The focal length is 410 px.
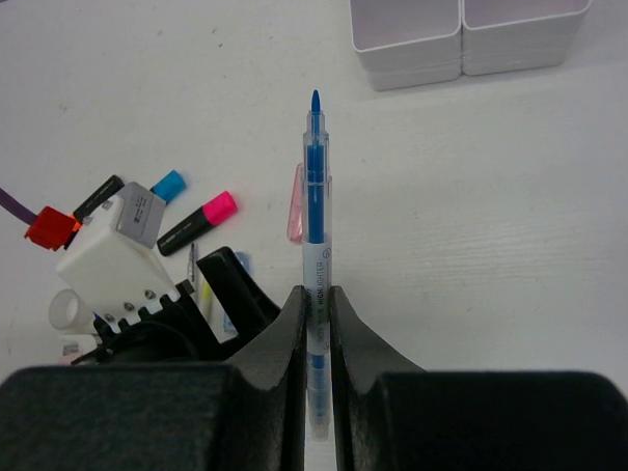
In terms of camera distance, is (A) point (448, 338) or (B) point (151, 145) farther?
(B) point (151, 145)

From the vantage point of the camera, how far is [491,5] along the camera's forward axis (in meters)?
0.338

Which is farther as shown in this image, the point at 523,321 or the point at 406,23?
the point at 406,23

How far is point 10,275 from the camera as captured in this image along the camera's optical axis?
0.561 metres

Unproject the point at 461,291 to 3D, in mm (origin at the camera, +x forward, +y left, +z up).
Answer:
(360, -131, -50)

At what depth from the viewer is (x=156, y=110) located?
535 mm

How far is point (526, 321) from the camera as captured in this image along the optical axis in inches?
13.26

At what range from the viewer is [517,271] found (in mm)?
348

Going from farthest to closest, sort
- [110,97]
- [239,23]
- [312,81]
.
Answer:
[110,97] → [239,23] → [312,81]

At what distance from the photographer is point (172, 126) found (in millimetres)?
519

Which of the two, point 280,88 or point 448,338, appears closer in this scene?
point 448,338

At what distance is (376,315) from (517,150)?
20.0cm

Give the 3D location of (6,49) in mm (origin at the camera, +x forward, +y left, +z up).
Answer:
(677, 504, 306)

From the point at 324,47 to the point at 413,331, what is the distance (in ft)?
1.075

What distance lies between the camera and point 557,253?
34.0 cm

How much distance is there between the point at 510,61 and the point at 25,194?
25.17 inches

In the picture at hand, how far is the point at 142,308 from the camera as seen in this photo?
233 mm

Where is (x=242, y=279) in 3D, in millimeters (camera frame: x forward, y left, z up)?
(240, 42, -26)

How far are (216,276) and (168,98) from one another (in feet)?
1.249

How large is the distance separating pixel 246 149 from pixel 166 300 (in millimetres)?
280

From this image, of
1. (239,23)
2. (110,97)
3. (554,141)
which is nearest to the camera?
(554,141)

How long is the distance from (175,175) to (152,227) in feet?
0.870

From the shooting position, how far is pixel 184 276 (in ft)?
1.521
